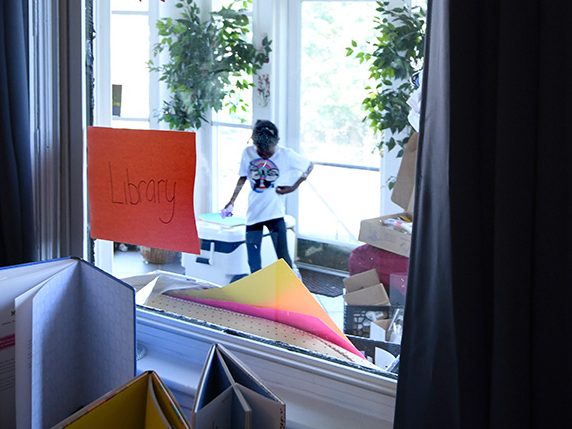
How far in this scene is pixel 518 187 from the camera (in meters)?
1.00

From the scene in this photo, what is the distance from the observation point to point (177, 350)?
1607 millimetres

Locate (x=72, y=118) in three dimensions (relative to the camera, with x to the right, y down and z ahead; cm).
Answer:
(-42, -19, 168)

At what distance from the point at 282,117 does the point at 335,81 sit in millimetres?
125

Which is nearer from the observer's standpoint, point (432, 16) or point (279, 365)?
point (432, 16)

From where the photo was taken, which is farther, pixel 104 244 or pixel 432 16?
pixel 104 244

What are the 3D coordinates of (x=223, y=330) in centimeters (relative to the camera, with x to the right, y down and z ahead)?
(-11, 21, 157)

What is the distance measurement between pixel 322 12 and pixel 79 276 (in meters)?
0.58

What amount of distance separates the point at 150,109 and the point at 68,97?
19 cm

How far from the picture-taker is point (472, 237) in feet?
3.40

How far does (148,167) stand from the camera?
1596mm

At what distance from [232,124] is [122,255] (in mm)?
375

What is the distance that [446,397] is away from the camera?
1.11 meters

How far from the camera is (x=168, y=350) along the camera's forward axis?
1.62m

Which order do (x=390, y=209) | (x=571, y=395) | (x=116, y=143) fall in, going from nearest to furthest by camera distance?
(x=571, y=395), (x=390, y=209), (x=116, y=143)

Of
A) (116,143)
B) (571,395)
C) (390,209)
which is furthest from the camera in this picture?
(116,143)

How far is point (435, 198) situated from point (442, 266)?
0.28ft

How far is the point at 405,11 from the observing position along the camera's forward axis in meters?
1.31

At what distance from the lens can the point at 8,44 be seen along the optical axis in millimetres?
1564

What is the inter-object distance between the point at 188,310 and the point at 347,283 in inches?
13.5

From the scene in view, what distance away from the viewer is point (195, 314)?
1.61 meters

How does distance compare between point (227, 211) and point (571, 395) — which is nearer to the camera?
point (571, 395)

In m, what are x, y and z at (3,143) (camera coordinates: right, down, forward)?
(-0.53, -0.13, 1.58)
